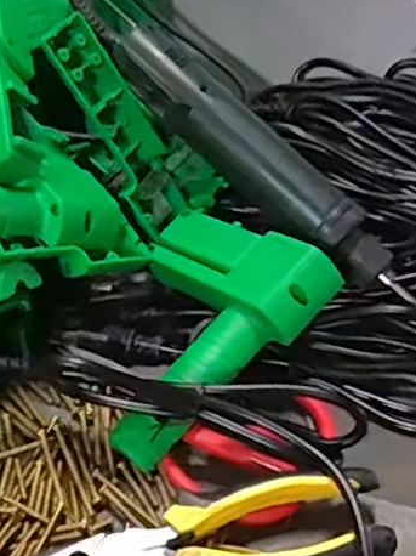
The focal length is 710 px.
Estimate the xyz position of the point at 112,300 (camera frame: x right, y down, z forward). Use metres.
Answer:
(-0.063, 0.015, 0.459)

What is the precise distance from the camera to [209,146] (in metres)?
0.451

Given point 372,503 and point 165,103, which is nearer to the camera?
point 372,503

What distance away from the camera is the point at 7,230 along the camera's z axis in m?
0.381

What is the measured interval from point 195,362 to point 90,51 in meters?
0.197

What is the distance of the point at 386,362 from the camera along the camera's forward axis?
42.6 cm

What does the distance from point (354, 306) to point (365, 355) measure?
32 mm

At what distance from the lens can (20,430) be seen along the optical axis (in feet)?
1.277

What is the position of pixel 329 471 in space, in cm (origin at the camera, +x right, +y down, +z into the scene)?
(5.7, 9.1, 33.4)

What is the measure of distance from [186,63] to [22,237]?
15.3cm

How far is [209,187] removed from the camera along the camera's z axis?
51.0 centimetres

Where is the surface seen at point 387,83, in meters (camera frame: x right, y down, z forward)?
(0.134, -0.145, 0.552)

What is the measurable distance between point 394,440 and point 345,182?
190 millimetres

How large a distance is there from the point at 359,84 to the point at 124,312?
10.39 inches

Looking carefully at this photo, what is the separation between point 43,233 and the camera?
0.396 meters

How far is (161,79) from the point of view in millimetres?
442

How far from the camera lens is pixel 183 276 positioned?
0.419m

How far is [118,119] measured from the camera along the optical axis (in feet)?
1.475

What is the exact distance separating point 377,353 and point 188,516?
169 mm
